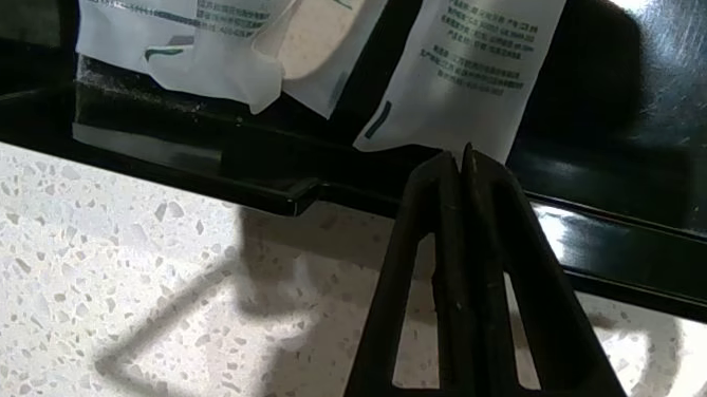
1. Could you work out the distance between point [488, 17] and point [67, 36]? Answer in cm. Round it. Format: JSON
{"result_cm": 11}
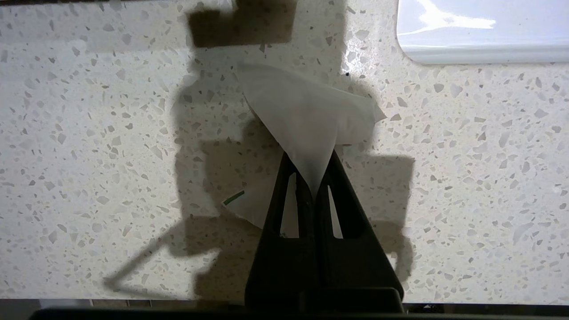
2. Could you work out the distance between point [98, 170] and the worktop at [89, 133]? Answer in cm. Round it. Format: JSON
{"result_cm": 2}
